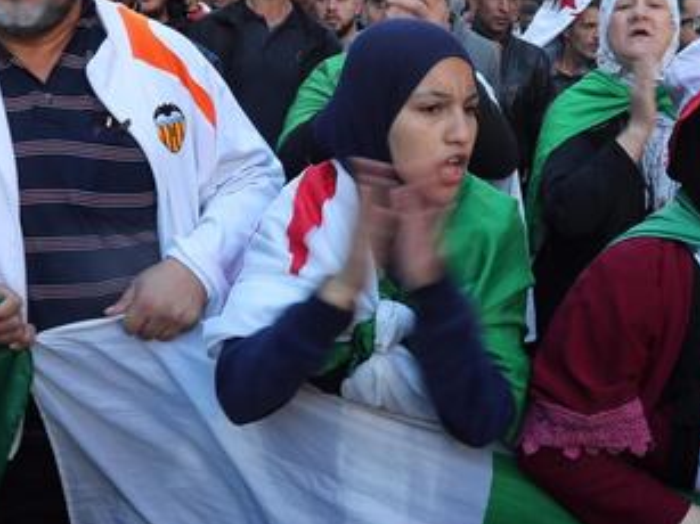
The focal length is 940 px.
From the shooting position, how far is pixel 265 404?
173 cm

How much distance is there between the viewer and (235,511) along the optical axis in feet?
7.22

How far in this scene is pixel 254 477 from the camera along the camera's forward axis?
2.09 metres

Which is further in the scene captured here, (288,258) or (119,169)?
(119,169)

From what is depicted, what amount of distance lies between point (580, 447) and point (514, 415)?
0.14m

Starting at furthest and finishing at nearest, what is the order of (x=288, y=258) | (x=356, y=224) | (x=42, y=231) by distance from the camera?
(x=42, y=231) → (x=288, y=258) → (x=356, y=224)

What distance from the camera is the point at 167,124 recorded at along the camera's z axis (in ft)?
7.65

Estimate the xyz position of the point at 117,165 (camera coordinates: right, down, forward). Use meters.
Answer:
(-0.54, -0.23, 2.25)

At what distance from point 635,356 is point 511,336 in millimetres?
269

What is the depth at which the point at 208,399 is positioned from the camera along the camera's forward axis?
2.14m

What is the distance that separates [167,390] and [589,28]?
270cm

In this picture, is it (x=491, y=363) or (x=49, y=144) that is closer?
(x=491, y=363)

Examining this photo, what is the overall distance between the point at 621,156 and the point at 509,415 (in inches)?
49.6

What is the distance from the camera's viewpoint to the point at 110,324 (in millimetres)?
2150

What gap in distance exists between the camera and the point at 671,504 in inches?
68.1

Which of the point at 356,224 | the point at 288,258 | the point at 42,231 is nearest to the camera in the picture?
the point at 356,224

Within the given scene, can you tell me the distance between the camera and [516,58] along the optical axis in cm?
451

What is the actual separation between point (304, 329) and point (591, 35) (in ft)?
9.47

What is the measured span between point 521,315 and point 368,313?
0.34 metres

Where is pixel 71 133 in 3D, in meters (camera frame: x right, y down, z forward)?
(-0.64, -0.30, 2.24)

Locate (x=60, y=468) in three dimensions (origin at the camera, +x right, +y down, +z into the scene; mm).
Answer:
(-683, 491, 2283)

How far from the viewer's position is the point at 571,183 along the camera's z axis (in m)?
2.72

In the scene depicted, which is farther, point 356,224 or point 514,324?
point 514,324
